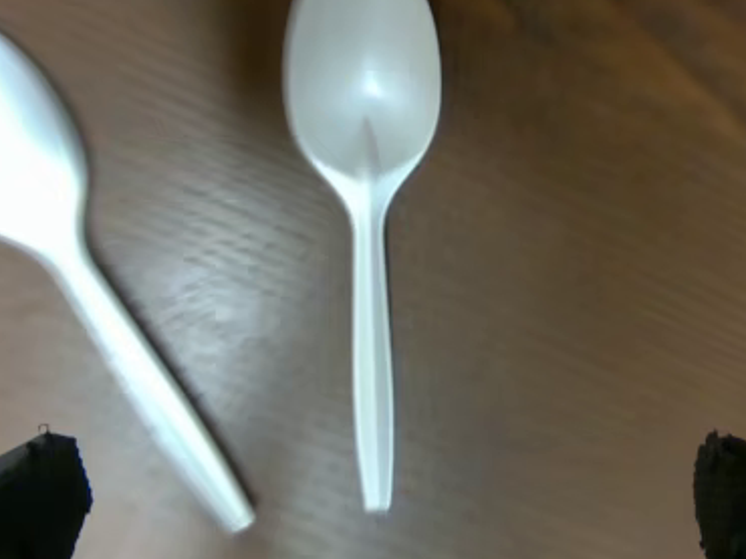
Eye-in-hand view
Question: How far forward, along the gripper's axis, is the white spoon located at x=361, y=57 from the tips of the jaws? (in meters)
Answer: The white spoon located at x=361, y=57 is 0.093 m ahead.

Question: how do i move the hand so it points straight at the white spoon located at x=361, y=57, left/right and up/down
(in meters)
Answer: Roughly 0.004 m to the left and 0.042 m up.

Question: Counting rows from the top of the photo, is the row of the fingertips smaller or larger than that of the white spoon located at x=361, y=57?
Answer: The row number is larger for the fingertips.

